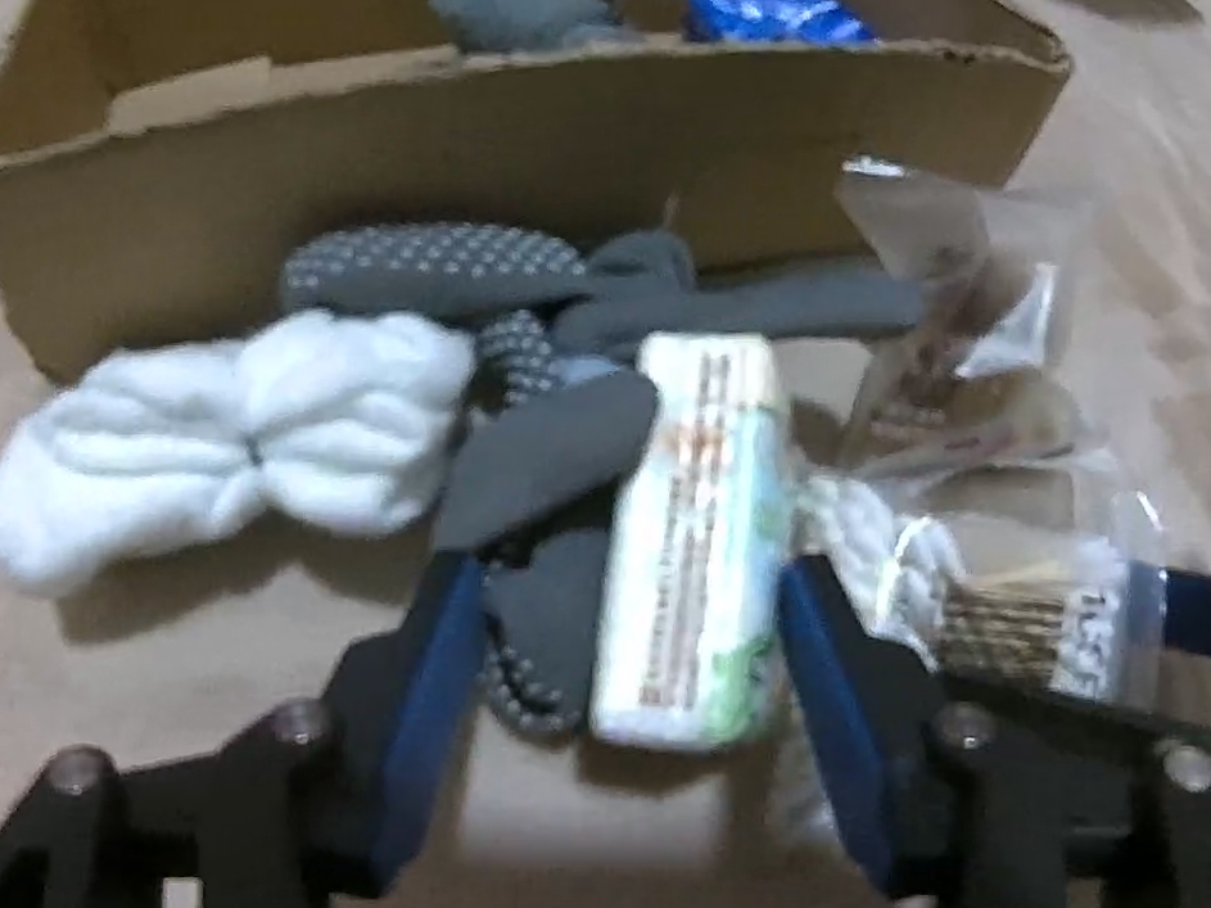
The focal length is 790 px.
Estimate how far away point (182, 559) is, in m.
0.133
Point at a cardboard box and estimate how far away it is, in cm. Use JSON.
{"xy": [506, 129], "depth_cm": 13.0}
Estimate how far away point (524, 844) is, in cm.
12.1
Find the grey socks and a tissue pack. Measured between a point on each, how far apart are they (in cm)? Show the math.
Grey socks: at (545, 475), depth ~ 11.3 cm
Tissue pack: at (699, 552), depth ~ 10.9 cm
Offset in the image plane ~ 2.4 cm
Depth offset = 11.3 - 10.9 = 0.4 cm
Distance = sqrt(offset in the image plane**2 + depth offset**2) = sqrt(2.4**2 + 0.4**2) = 2.4 cm
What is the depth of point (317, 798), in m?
0.069
